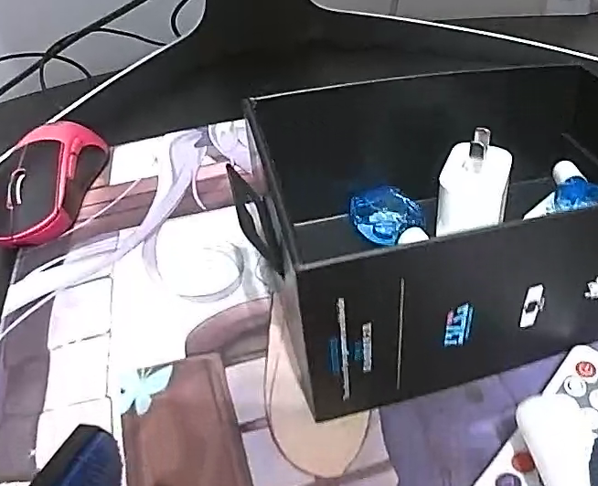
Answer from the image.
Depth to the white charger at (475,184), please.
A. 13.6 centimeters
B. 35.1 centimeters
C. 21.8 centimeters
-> C
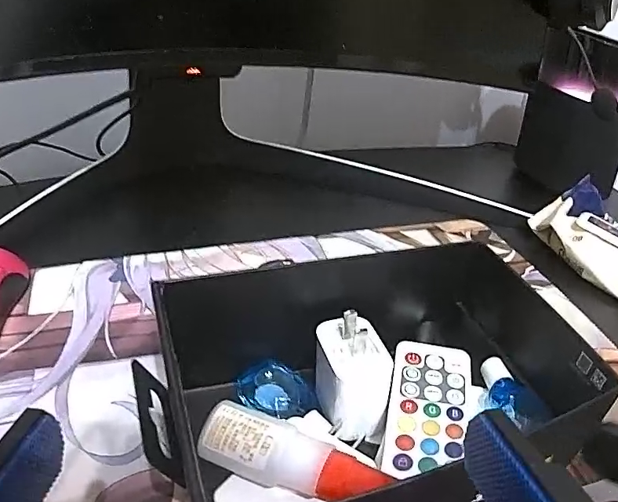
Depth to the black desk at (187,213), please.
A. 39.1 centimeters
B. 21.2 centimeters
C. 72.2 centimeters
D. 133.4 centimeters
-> A
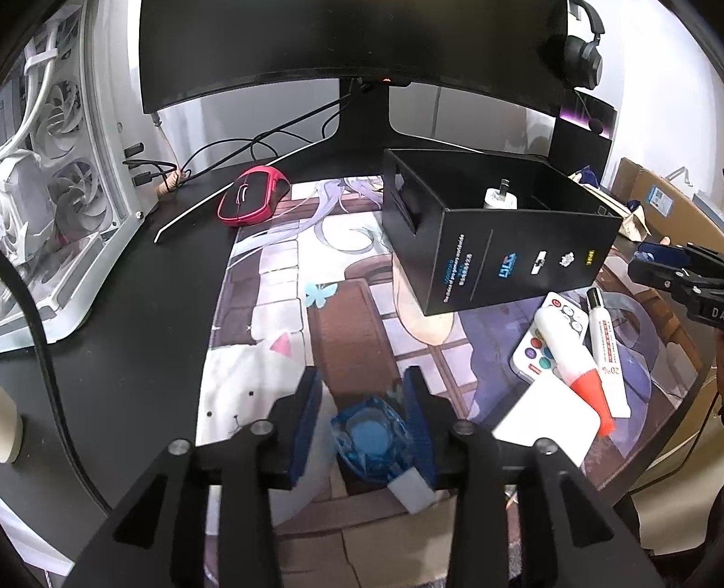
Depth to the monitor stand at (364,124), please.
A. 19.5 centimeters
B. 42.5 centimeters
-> B
